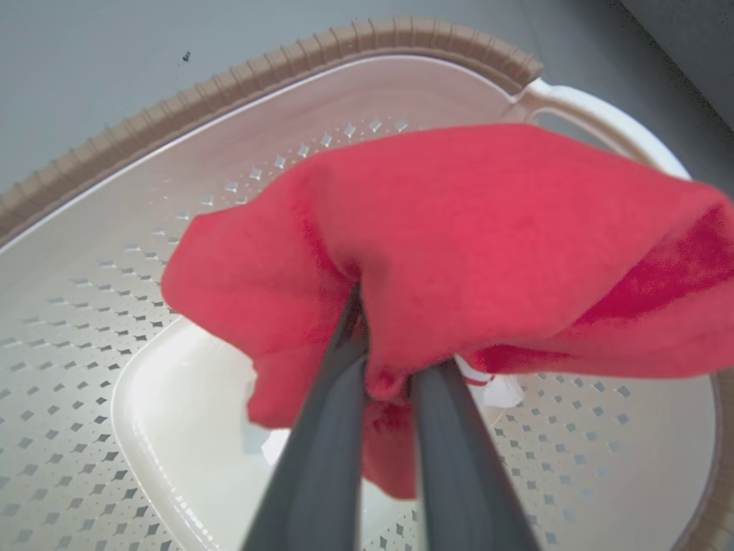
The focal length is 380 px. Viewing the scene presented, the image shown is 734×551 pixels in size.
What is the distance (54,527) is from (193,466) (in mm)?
90

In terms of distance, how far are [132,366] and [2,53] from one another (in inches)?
11.92

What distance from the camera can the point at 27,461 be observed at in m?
0.176

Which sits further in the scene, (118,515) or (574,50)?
(574,50)

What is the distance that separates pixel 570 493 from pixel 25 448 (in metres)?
0.250

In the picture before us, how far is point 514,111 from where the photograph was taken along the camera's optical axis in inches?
6.02

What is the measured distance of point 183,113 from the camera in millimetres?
138

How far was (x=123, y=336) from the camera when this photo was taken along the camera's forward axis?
227 mm

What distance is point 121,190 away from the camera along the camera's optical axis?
150 millimetres

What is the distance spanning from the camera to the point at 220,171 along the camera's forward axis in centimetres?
17.1

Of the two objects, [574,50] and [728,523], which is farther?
[574,50]

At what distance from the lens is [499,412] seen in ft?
0.808

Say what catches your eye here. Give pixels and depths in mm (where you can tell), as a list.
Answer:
- cream-white perforated plastic basket [139,130]: 134 mm
- soft bright red fabric garment [491,245]

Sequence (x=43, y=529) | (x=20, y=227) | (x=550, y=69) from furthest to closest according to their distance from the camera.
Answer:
(x=550, y=69), (x=43, y=529), (x=20, y=227)

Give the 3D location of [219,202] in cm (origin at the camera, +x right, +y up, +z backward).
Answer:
(-7.2, 3.6, -18.7)

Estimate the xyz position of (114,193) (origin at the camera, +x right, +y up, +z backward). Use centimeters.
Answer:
(-9.7, 3.2, -14.9)

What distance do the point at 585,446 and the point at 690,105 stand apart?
0.357 meters

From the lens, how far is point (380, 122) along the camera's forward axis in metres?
0.183
